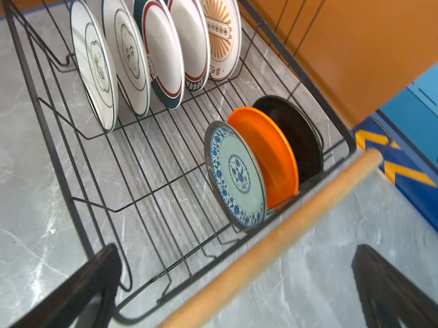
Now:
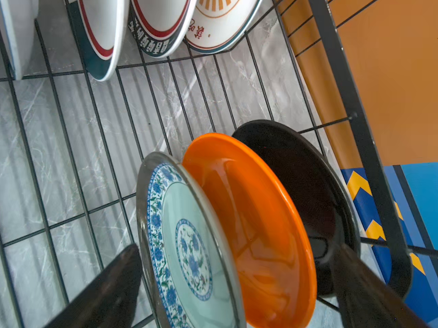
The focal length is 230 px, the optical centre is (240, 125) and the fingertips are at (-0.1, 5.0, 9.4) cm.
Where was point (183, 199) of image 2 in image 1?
[231, 143]
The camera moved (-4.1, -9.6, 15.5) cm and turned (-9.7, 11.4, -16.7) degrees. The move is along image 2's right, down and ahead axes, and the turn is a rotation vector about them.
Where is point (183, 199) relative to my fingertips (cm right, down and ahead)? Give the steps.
In image 1: (231, 143)
Lens distortion: small
Corrected for the turn = (231, 143) rotated by (9.7, -11.4, 16.7) degrees = (185, 94)
Parallax in y = 94 - 199 = -105 px
Pixels from centre = 94 - 125 = -31 px
Depth = (focal length · move down - pixels from centre · move ahead) / parallax = (230 · (-9.6) - (-31) · 15.5) / (-105) = (-2208 - (-480.5)) / (-105) = -1727.5 / (-105) = 16.5 cm
Right of the camera ≈ -4.1 cm
Down from the camera ≈ 5.0 cm
From the fingertips = (right, down, depth) - fingertips = (-4.1, 5.0, 16.5) - (-0.1, 5.0, 9.4) = (-4.0, 0.0, 7.1) cm
Between the fingers? no
